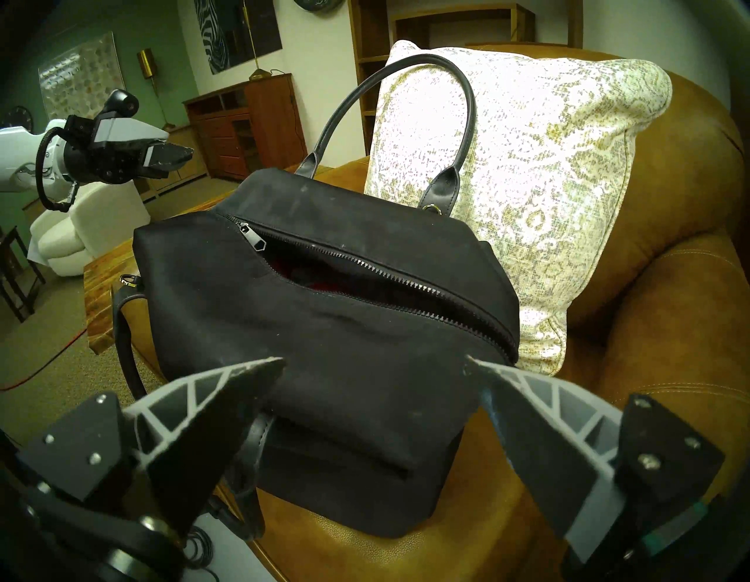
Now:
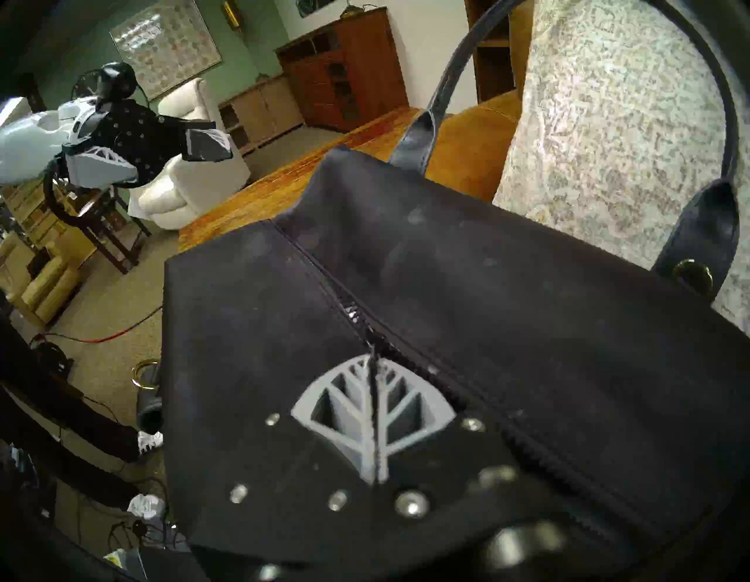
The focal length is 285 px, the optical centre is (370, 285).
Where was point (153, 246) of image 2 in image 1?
[50, 292]
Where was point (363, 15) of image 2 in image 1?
[270, 79]
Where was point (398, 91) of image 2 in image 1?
[299, 150]
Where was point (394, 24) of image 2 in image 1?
[297, 89]
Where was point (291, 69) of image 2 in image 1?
[199, 121]
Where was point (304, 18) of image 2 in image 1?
[214, 75]
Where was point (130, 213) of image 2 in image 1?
[29, 256]
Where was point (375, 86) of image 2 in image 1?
[278, 144]
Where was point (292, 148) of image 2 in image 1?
[195, 197]
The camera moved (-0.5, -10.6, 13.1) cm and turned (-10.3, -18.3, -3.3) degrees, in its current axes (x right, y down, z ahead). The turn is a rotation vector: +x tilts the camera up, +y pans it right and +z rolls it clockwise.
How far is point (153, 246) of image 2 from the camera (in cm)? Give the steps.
Same point in image 1: (50, 292)
Lens distortion: too large to triangulate
Estimated depth ≈ 254.4 cm
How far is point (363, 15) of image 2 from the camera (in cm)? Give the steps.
Same point in image 1: (270, 79)
Lens distortion: too large to triangulate
Estimated depth ≈ 180.3 cm
